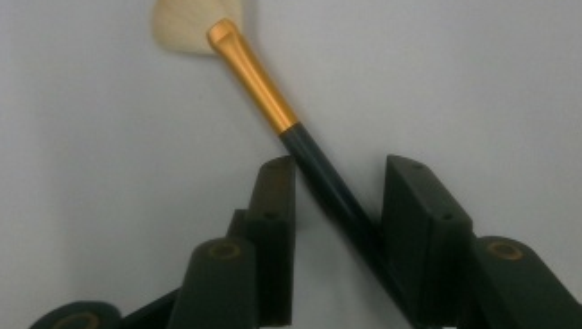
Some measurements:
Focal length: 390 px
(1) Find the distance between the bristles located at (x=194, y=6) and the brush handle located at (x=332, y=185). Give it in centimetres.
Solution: 6.6 cm
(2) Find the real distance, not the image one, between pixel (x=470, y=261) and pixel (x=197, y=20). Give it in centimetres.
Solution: 9.4 cm
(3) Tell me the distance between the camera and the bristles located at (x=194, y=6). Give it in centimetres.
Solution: 11.2 cm
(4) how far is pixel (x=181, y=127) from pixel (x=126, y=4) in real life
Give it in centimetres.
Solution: 4.0 cm
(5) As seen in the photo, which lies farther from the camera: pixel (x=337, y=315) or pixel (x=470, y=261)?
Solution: pixel (x=337, y=315)
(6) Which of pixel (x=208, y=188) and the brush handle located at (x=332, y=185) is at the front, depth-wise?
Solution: the brush handle located at (x=332, y=185)
